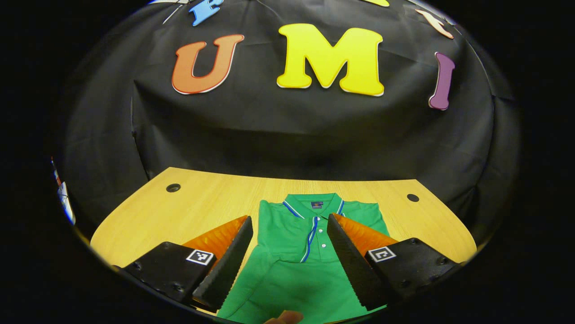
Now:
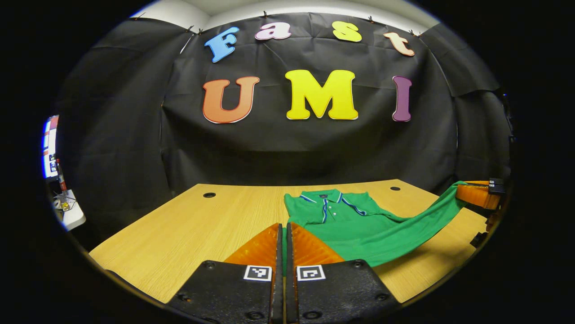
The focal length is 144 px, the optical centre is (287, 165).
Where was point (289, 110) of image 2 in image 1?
[282, 74]
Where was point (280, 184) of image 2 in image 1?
[264, 174]
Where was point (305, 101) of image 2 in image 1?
[306, 63]
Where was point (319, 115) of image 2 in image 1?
[325, 84]
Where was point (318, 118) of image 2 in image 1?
[323, 88]
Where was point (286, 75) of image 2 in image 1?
[281, 30]
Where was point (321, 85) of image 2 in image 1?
[332, 44]
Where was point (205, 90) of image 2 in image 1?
[178, 56]
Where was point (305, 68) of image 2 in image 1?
[308, 22]
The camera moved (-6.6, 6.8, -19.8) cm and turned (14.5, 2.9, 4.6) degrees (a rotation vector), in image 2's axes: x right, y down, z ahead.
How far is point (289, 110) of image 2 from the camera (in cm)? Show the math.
Match in image 1: (282, 74)
Lens distortion: too large to triangulate
Depth by eye: about 59.8 cm
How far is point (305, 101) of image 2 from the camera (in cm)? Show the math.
Match in image 1: (306, 63)
Lens distortion: too large to triangulate
Depth by eye: about 58.3 cm
